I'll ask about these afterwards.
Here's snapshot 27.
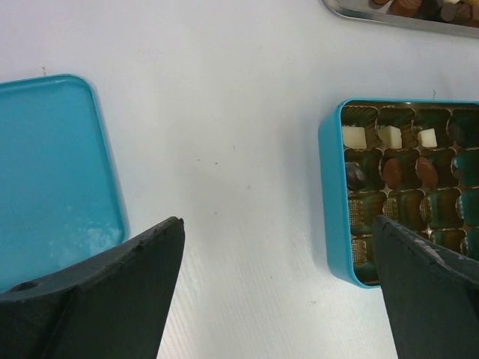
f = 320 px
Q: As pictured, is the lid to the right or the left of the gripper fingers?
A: left
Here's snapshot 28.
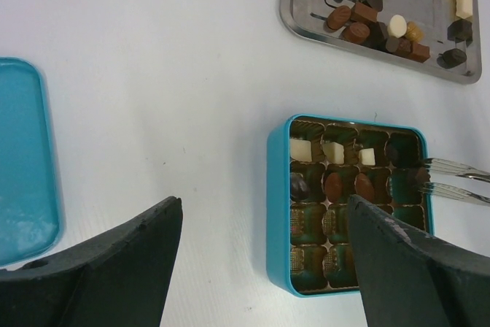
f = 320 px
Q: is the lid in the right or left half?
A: left
